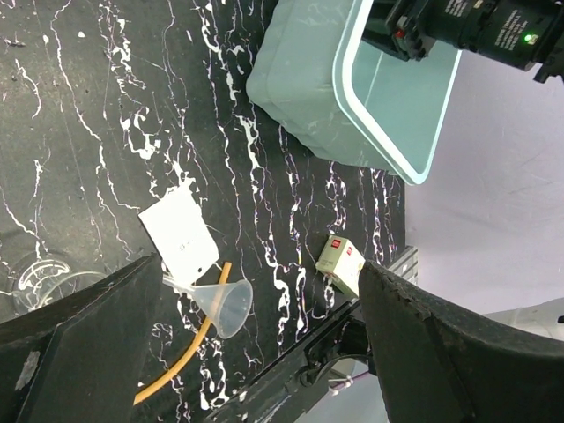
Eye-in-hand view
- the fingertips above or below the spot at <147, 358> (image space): above
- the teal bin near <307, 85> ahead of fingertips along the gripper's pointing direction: 22.0 centimeters
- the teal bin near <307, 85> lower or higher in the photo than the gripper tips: higher
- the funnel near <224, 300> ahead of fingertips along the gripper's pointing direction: 10.2 centimeters
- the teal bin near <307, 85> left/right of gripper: right
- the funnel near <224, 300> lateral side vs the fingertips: left
